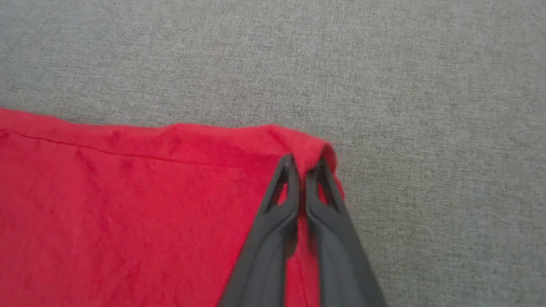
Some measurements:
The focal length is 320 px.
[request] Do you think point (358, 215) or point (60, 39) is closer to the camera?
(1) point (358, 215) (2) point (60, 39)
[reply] 1
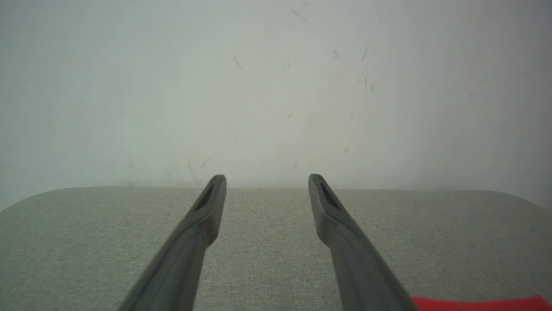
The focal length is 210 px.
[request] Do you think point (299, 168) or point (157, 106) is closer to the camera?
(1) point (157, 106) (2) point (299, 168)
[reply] 1
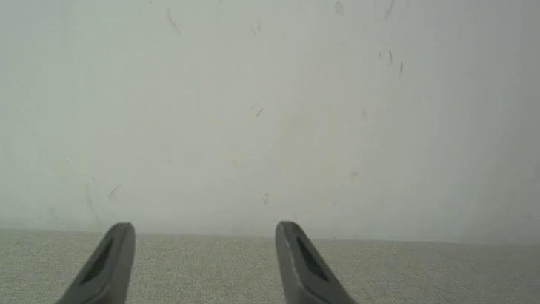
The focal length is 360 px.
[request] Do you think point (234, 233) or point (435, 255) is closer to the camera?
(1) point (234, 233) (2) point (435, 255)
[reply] 2
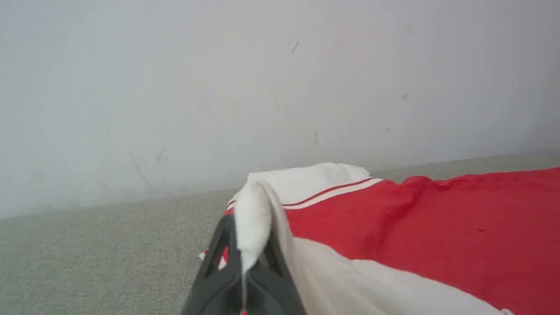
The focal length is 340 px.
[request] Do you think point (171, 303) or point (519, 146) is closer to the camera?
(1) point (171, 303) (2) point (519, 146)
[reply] 1
